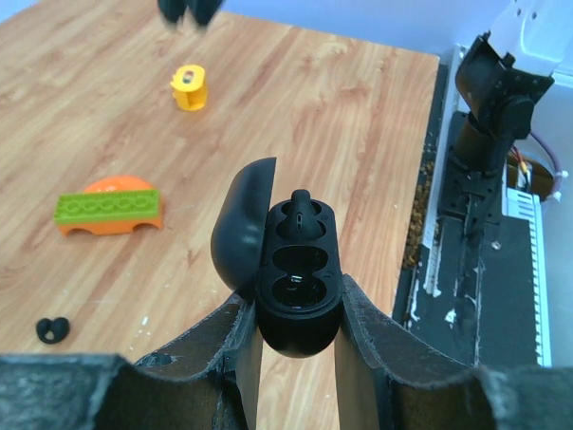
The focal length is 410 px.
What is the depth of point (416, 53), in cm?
69.3
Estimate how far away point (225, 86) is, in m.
0.594
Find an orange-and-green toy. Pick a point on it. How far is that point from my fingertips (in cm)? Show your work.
Where the fingertips would meet: at (300, 279), depth ≈ 14.9 cm
Orange-and-green toy: at (120, 204), depth ≈ 40.6 cm
Ahead = object depth − fingertip depth = 40.6 − 14.9 = 25.7 cm
Right of the fingertips ≈ -18.2 cm
Down from the fingertips ≈ -4.4 cm
Total distance = √(ahead² + right² + down²) = √(25.7² + (-18.2)² + (-4.4)²) = 31.8 cm
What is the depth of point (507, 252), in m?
0.434
